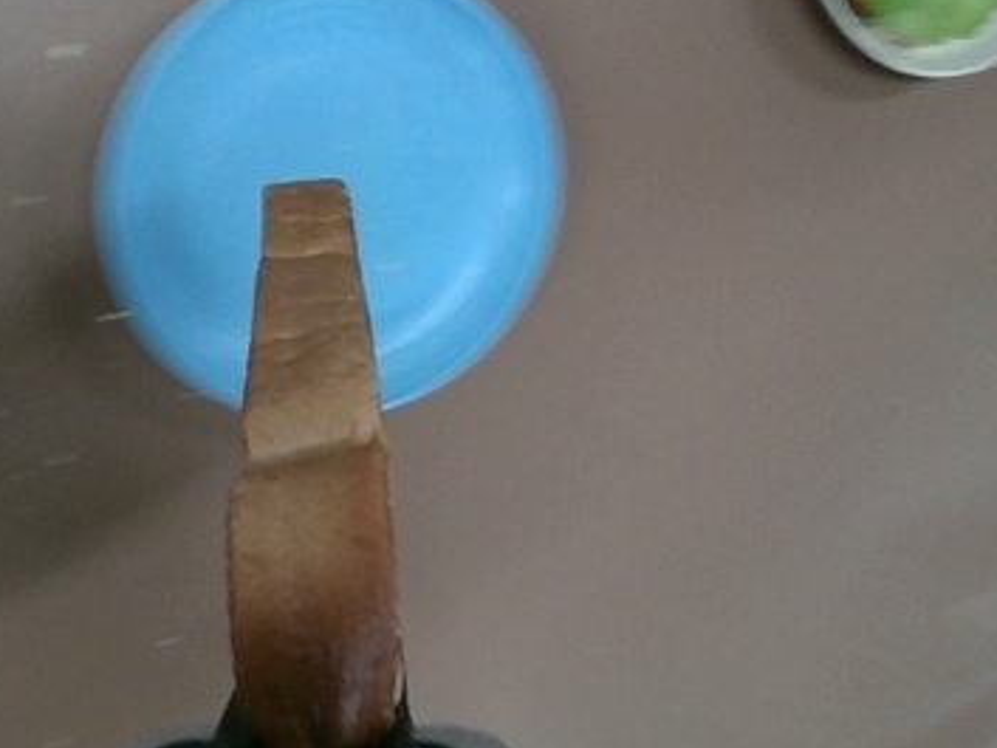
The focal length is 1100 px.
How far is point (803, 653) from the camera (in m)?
0.67
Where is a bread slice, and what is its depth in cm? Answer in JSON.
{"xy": [314, 622], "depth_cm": 13.5}
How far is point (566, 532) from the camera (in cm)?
58.3
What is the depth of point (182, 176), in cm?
45.3
